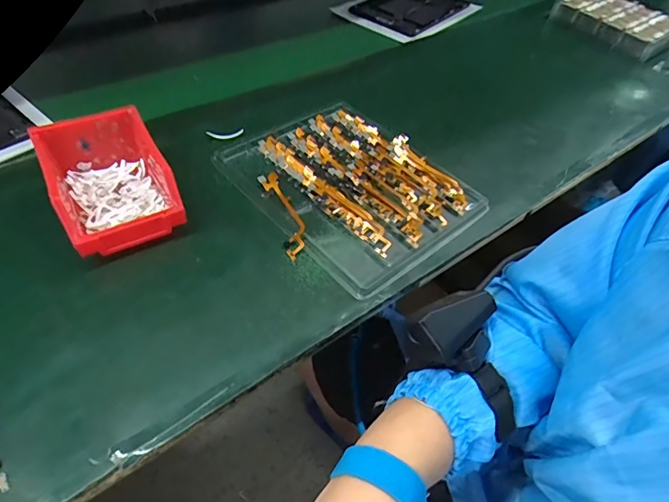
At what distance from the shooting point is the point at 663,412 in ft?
0.664

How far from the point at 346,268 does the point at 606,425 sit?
0.271 meters

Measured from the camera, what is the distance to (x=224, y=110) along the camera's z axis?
607mm

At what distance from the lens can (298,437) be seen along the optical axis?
1069 mm

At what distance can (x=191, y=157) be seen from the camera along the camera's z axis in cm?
55.5

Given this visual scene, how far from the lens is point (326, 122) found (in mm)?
629

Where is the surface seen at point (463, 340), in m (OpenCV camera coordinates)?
(0.085, 0.059, 0.293)

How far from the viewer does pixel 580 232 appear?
1.052 ft

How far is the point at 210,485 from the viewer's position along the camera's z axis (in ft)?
3.245

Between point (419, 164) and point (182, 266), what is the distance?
32.2cm

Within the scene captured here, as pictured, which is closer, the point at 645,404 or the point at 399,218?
the point at 645,404

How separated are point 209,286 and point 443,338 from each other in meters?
0.248

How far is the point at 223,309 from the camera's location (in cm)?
42.1

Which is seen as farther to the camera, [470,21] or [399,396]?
[470,21]

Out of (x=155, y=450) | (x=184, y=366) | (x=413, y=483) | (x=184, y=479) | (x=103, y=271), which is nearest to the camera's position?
(x=413, y=483)

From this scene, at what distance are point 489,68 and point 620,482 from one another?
0.849 m

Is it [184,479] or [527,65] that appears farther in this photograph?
[184,479]

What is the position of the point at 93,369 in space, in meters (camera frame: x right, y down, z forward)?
(-0.203, 0.100, 0.374)

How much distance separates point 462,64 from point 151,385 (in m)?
0.843

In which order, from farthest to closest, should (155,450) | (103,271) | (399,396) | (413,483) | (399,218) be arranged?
(399,218)
(103,271)
(155,450)
(399,396)
(413,483)

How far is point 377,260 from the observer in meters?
0.468

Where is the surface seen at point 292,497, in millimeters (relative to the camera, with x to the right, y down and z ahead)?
(-93, 545, 978)

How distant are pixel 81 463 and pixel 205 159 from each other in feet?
1.180
